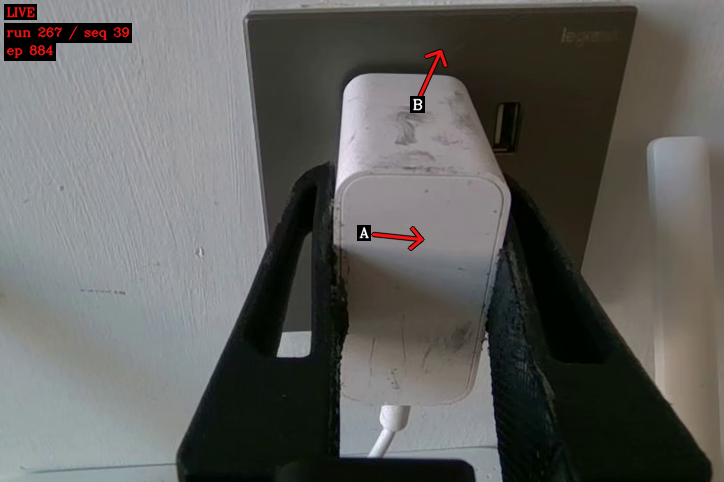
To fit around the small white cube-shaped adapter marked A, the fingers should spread 30 mm.
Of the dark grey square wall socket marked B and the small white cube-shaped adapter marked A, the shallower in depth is the small white cube-shaped adapter.
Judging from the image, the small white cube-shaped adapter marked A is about 71 mm long.
